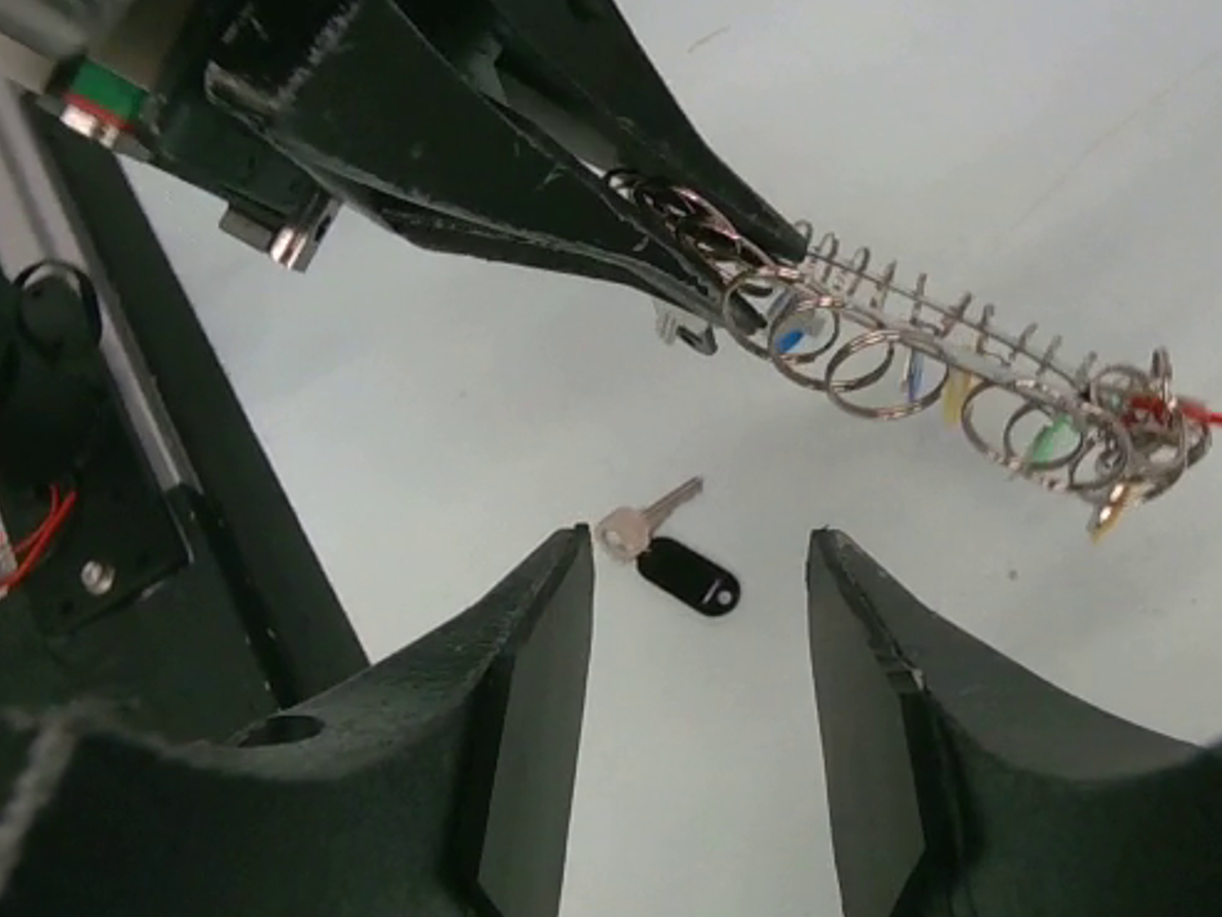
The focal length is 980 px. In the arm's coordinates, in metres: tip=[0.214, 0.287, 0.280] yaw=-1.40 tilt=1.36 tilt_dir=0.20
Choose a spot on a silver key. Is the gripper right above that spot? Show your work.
Silver key: pixel (627, 533)
Where the gripper would land: (788, 782)
Gap right in the picture ~ -0.065 m
Gap up in the picture ~ 0.104 m
Picture right, in the arm's axes = (cos(yaw), sin(yaw)) = (cos(-1.40), sin(-1.40)) = (0.170, -0.985)
Picture up, in the arm's axes = (-sin(yaw), cos(yaw)) = (0.985, 0.170)
Move = gap right * picture right + gap up * picture up = -0.065 * (0.170, -0.985) + 0.104 * (0.985, 0.170) = (0.091, 0.082) m
New position = tip + move = (0.214, 0.287) + (0.091, 0.082) = (0.305, 0.369) m
Length of the move = sqrt(0.091**2 + 0.082**2) = 0.122 m
Lined up (within 0.02 m)? 0.122 >= 0.02, so no
